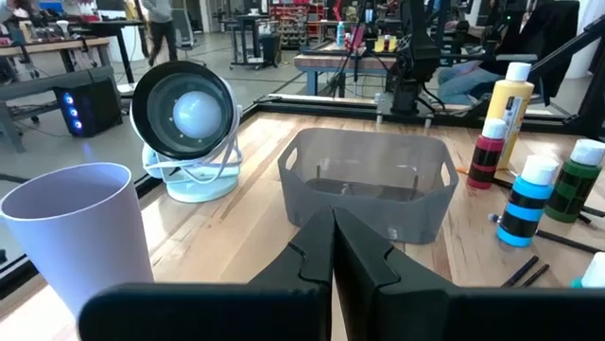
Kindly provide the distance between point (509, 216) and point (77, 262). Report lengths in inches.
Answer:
15.7 inches
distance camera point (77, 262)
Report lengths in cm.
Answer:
20.0 centimeters
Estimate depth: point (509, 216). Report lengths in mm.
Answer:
333 millimeters
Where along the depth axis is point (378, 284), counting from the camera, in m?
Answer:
0.059 meters
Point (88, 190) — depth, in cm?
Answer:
24.2 centimeters
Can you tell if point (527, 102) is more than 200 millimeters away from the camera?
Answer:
yes
